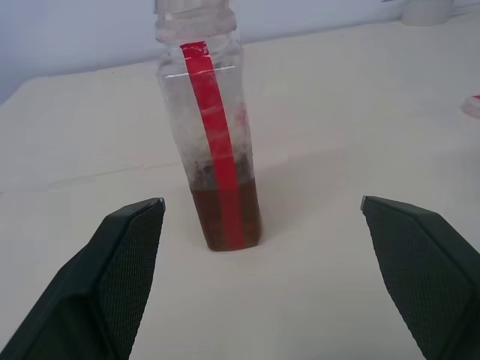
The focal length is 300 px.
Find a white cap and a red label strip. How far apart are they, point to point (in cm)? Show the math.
White cap: at (414, 11), depth: about 56.1 cm
Red label strip: at (200, 69), depth: about 15.0 cm
Offset in the image plane: about 44.6 cm
Depth offset = 56.1 - 15.0 = 41.1 cm
Total distance = sqrt(offset in the image plane^2 + depth offset^2) = sqrt(44.6^2 + 41.1^2) = 60.6 cm
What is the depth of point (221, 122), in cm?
16.6
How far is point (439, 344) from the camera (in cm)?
6.5
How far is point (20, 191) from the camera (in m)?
0.298
